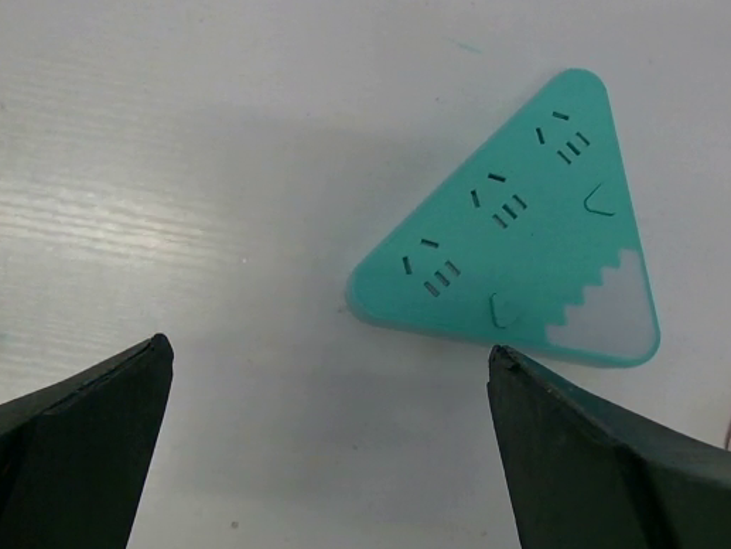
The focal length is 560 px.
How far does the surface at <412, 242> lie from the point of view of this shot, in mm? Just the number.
233
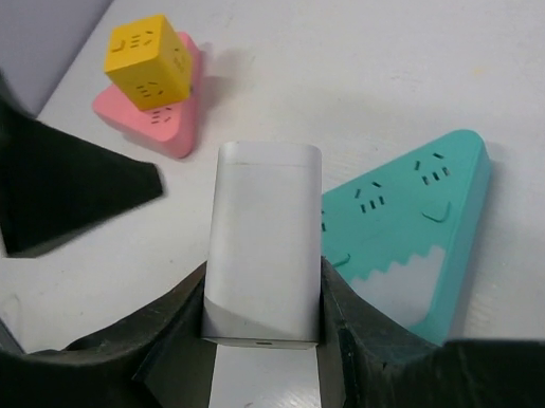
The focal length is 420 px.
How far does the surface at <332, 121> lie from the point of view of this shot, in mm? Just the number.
354
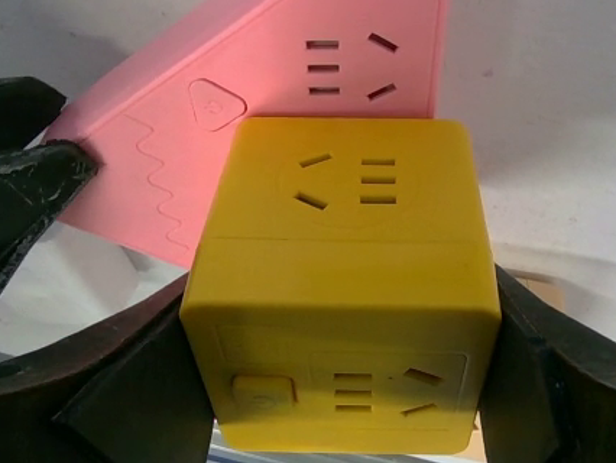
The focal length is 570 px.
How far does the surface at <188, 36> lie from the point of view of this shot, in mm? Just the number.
137
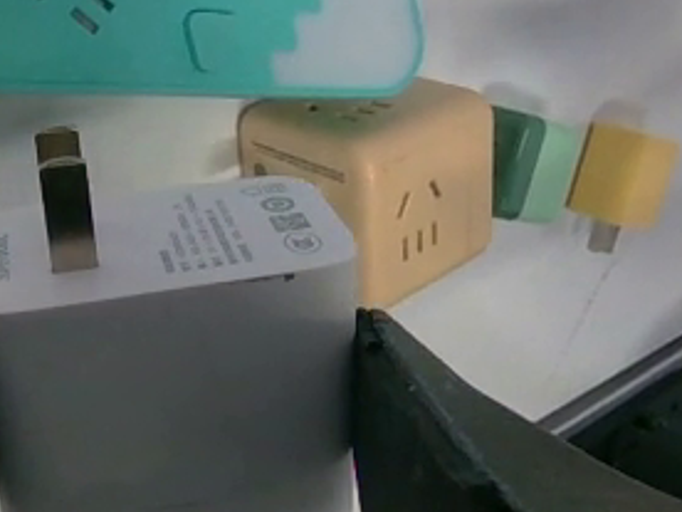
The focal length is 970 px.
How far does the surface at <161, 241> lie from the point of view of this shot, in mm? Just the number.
133
